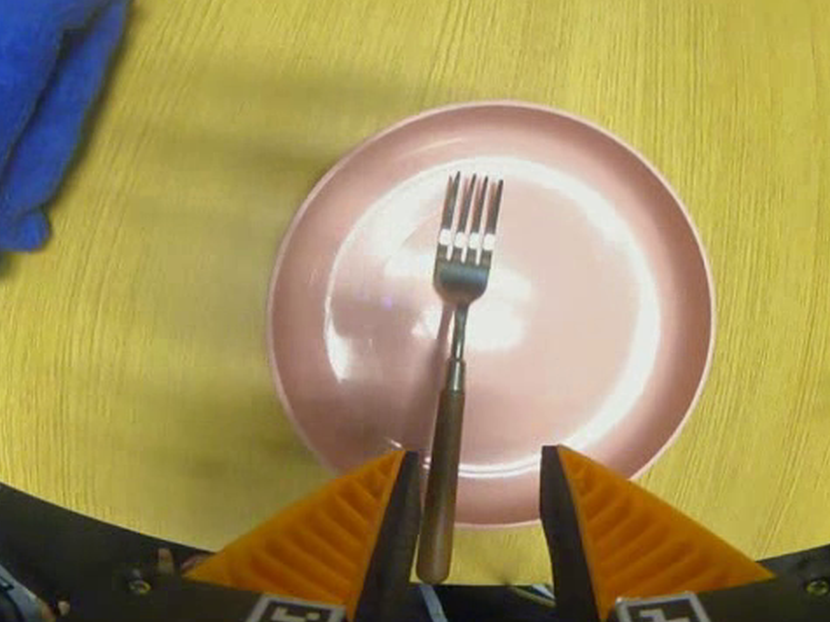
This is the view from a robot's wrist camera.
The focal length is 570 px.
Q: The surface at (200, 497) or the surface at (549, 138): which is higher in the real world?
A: It's the surface at (549, 138).
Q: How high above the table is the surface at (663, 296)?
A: Its height is 16 mm.
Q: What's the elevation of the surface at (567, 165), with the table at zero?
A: It's 19 mm up.
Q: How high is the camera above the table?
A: It's 259 mm up.
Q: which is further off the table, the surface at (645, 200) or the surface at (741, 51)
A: It's the surface at (645, 200).
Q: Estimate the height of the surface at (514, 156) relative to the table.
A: Its height is 17 mm.
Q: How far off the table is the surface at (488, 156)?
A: Its height is 16 mm.
